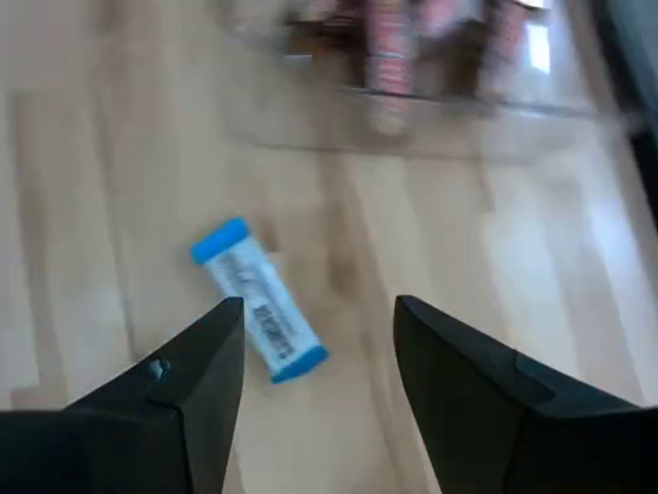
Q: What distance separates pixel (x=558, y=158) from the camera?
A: ~32.3 cm
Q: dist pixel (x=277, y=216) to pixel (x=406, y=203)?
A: ~8.2 cm
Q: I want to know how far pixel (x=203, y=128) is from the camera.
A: ~25.1 cm
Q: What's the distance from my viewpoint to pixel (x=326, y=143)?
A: ~27.2 cm
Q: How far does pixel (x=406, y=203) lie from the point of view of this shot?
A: ~28.2 cm
